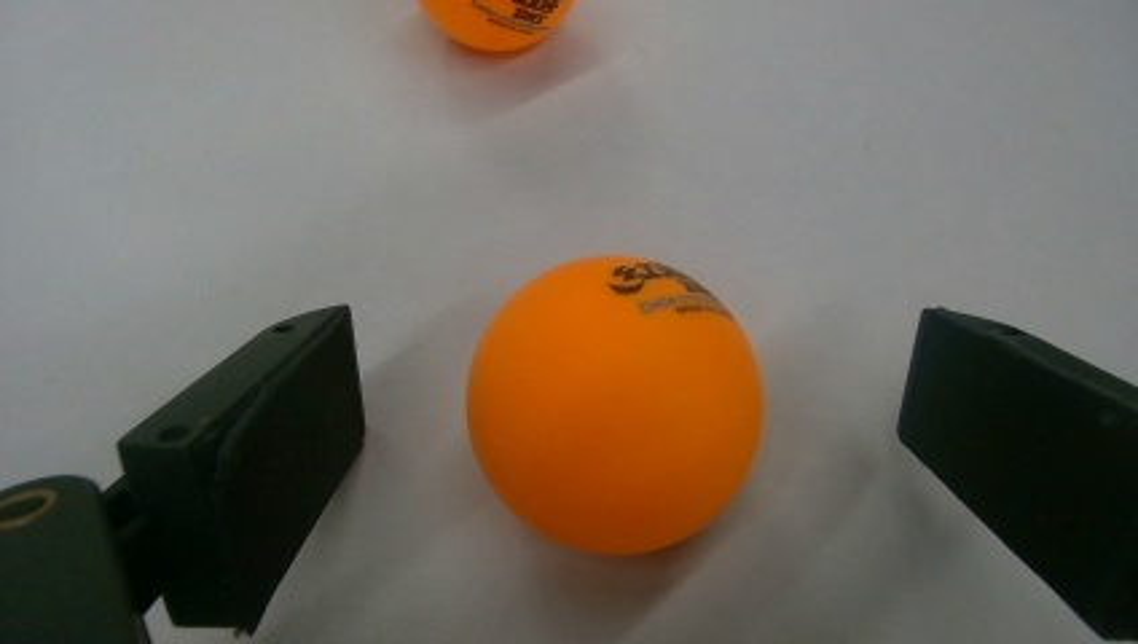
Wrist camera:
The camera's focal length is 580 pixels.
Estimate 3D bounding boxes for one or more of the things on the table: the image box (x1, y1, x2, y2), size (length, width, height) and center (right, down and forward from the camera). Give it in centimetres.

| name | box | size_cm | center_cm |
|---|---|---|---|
| orange ping pong ball | [467, 258, 762, 555] | [3.5, 3.2, 3.8] | [0.5, 1.5, 8.1] |

